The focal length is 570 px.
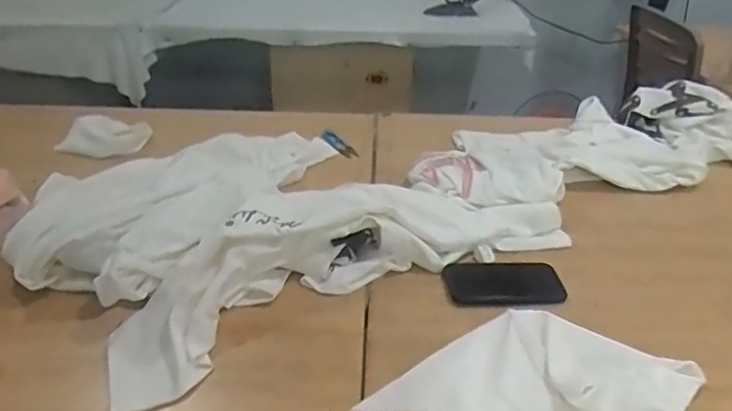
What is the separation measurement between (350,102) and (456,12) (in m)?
0.502

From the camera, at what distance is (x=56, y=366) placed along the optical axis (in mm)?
646

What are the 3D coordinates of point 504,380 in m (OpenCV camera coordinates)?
(0.146, 0.185, 0.597)

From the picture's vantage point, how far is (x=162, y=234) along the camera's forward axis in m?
0.720

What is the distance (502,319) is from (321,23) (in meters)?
1.572

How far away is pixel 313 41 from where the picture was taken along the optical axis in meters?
2.023

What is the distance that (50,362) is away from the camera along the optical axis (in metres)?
0.648

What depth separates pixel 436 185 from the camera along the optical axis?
0.881 meters

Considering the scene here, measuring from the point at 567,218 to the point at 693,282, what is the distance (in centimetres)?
20.3

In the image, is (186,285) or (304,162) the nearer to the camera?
(186,285)

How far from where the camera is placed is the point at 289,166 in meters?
1.006

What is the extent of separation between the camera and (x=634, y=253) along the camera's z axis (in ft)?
2.635

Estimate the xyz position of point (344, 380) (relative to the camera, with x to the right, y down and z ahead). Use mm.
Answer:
(-23, 193, 621)

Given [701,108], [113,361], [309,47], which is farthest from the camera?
[309,47]

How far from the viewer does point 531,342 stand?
2.097ft

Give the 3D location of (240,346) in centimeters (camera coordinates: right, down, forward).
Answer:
(-14.5, 16.4, 65.5)

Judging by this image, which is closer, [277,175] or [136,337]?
[136,337]

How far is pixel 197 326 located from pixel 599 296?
506 millimetres

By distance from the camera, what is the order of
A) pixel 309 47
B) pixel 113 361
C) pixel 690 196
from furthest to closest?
pixel 309 47
pixel 690 196
pixel 113 361

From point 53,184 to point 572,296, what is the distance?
77.7 centimetres

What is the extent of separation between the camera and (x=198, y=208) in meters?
0.751

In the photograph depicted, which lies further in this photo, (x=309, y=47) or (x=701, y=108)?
(x=309, y=47)

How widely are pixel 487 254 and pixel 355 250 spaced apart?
18.5 cm
